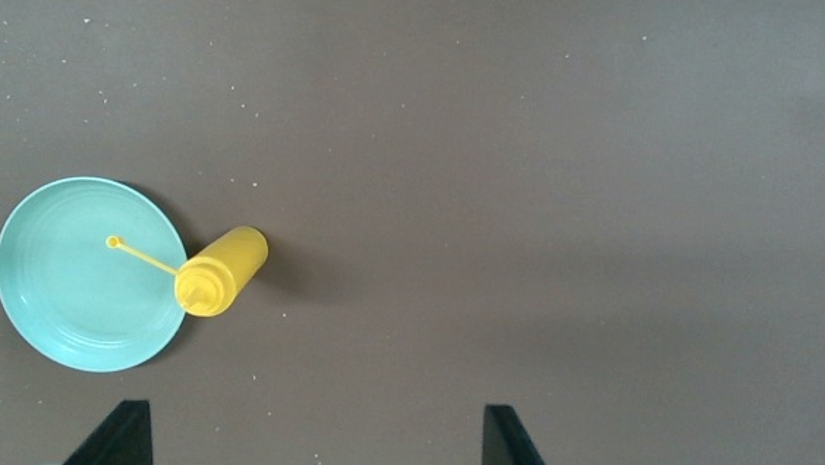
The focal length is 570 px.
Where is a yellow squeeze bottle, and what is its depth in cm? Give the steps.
Location: (211, 277)
Edge pixels: (203, 251), (241, 290)
Size in the image = sqrt((241 - 203)^2 + (290 - 251)^2) = 54 px
Physical size: about 4.3 cm
Distance = focal length * physical size / size in the image = 570 * 4.3 / 54 = 45.4 cm
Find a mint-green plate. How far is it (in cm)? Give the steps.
Location: (97, 310)
Edge pixels: (90, 178), (90, 370)
Size in the image = 370 - 178 = 192 px
Physical size: about 19.6 cm
Distance = focal length * physical size / size in the image = 570 * 19.6 / 192 = 58.2 cm
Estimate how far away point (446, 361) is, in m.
0.579
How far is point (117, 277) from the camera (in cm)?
57.7
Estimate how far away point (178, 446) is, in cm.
60.9
